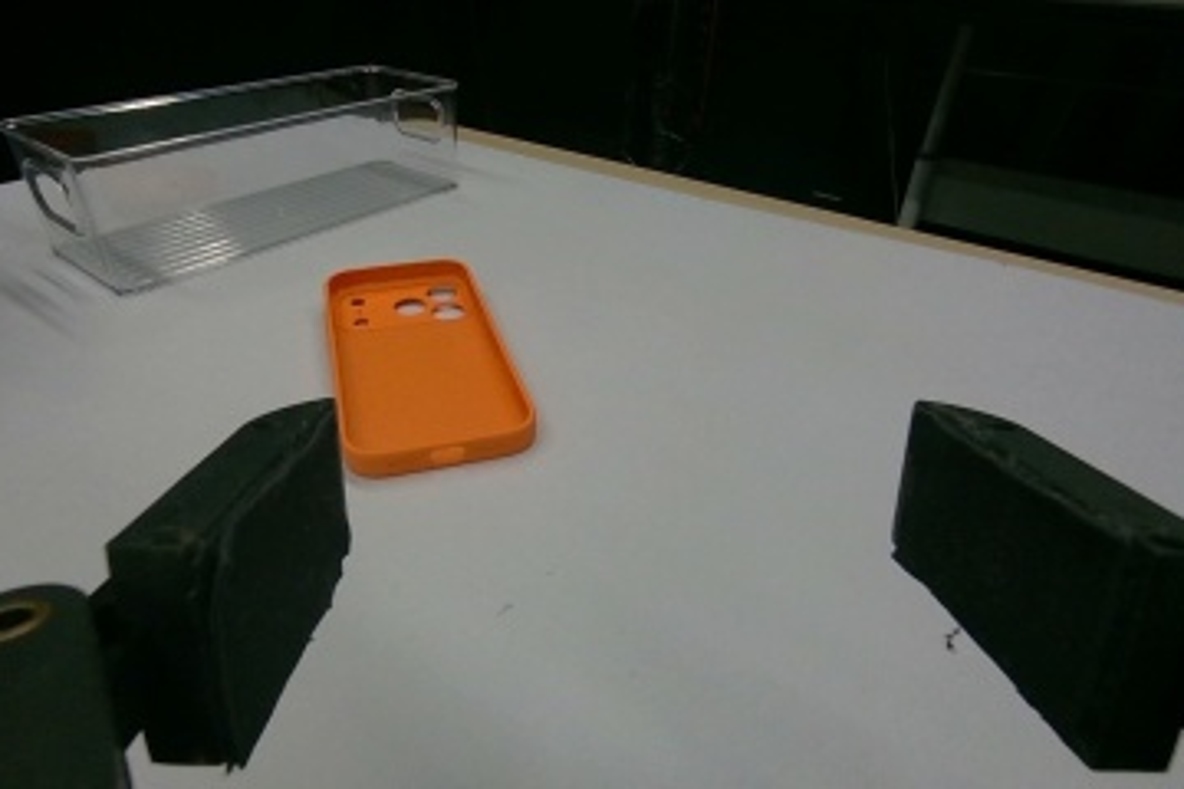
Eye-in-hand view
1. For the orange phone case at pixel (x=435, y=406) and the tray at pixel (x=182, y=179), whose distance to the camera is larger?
the tray
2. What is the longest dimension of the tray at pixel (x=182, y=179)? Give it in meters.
around 0.26 m
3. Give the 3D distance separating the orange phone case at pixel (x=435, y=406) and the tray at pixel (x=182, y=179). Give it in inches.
around 8 in
